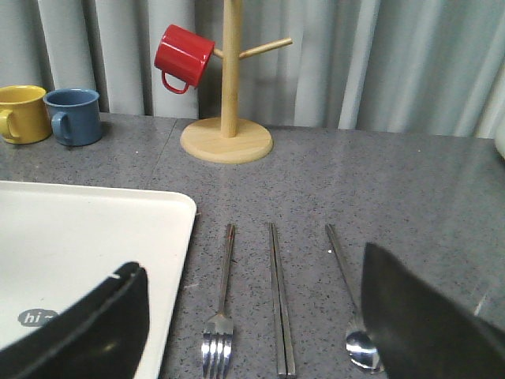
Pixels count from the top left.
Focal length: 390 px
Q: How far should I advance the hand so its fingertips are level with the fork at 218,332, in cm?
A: 16.3 cm
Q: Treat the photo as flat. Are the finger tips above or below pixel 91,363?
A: above
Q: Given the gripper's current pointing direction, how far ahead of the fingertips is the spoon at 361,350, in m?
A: 0.156 m
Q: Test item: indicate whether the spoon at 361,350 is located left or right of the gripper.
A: right
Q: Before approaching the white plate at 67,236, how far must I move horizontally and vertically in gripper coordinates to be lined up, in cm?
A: left: 19.9 cm; down: 13.1 cm
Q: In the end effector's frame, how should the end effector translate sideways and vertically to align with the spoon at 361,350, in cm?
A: right: 8.8 cm; down: 17.4 cm
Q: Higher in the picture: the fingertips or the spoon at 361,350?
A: the fingertips
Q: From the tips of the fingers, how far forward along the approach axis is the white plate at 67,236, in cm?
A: 26.9 cm
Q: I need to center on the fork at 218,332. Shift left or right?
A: left
